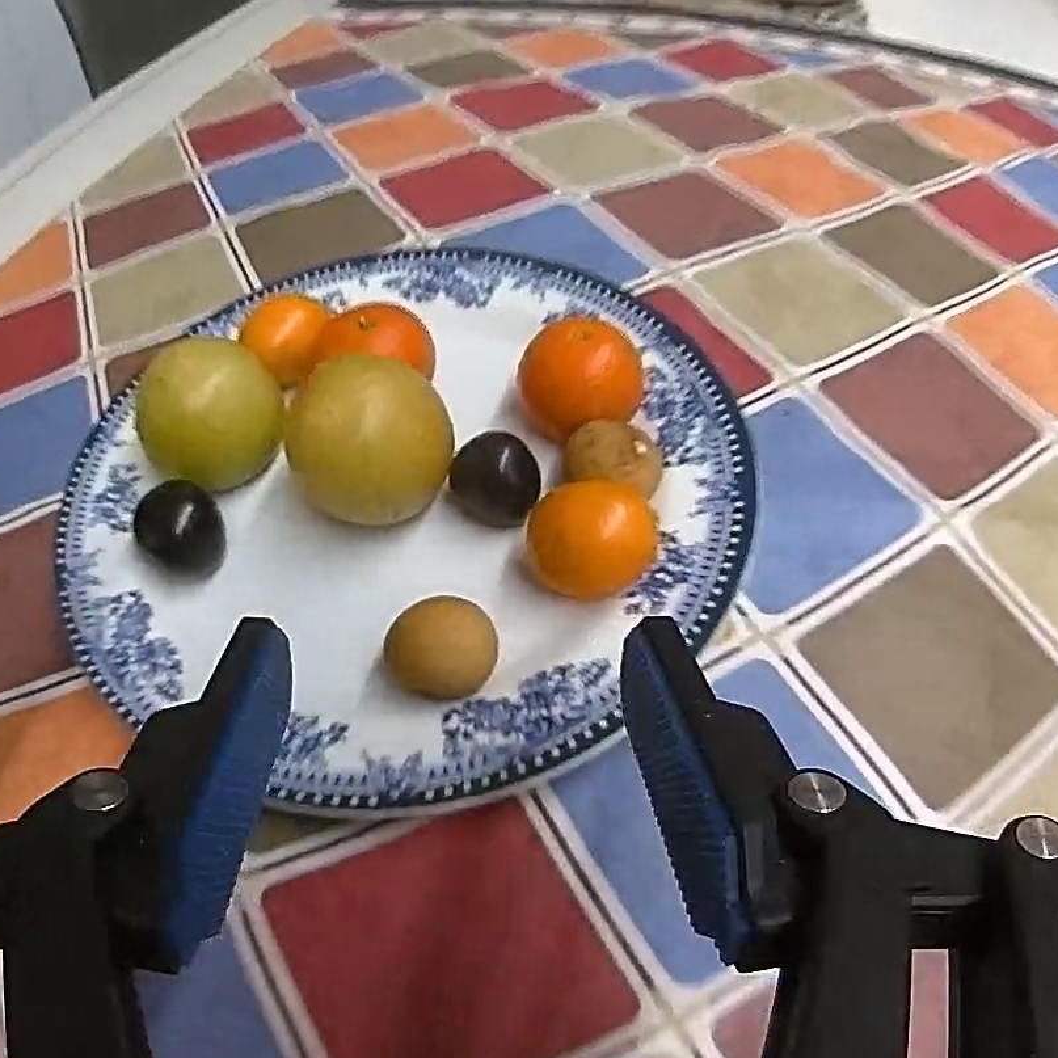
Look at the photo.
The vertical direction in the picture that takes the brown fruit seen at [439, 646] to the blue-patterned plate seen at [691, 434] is up.
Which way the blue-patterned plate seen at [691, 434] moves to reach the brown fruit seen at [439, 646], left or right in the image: left.
